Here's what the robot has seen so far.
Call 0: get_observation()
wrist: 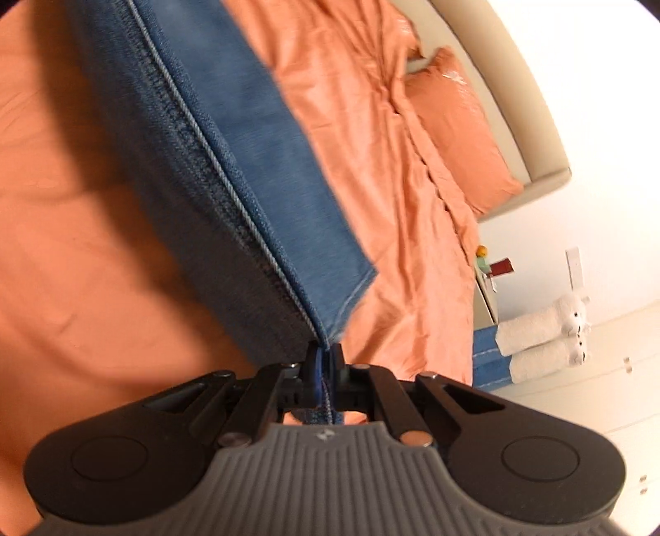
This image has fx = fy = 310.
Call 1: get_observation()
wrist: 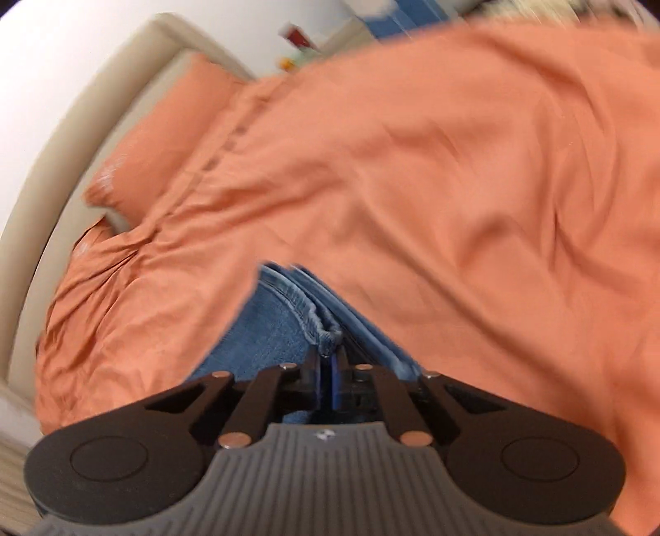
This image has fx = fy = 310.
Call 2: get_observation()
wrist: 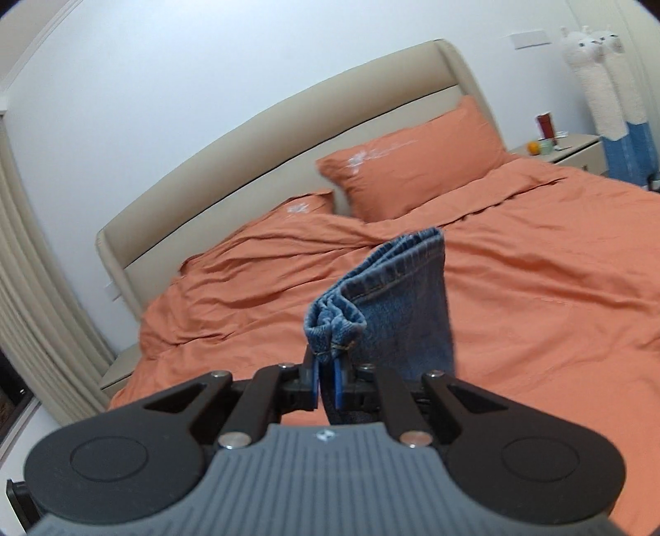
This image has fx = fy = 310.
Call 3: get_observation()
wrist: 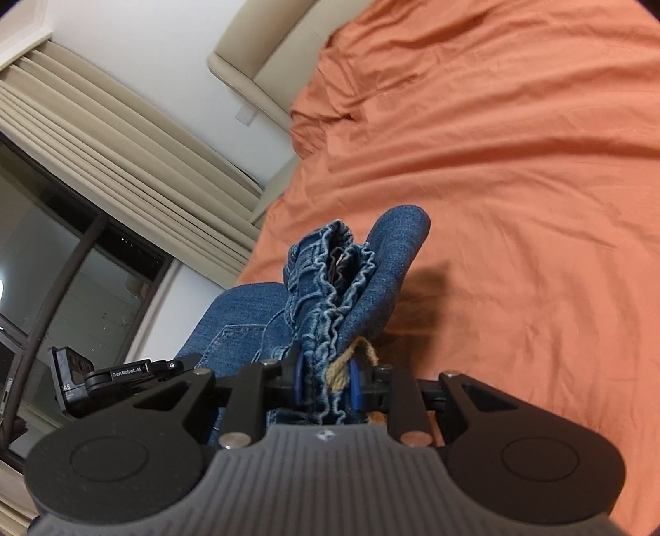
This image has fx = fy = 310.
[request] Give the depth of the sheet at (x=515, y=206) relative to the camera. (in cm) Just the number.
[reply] 21.2
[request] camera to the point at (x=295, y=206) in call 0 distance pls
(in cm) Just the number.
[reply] 35.4
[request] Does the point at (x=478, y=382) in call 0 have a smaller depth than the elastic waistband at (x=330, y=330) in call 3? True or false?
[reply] False
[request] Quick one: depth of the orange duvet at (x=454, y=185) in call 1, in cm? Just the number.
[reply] 19.4
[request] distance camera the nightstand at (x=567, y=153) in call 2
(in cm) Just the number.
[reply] 95.7
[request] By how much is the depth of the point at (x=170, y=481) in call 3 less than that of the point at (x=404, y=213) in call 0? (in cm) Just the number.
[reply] 52.5
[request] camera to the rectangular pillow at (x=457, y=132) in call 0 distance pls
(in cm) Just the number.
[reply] 96.4
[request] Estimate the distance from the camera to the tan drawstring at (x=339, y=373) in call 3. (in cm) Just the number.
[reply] 11.5
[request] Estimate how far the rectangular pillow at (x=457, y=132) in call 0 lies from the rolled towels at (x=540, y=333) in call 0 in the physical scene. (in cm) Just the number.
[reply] 112.3
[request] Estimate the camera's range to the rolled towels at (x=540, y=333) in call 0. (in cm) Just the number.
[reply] 133.8
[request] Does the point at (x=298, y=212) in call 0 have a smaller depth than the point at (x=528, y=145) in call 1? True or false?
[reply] False
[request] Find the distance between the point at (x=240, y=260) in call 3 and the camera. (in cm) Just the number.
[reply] 136.6
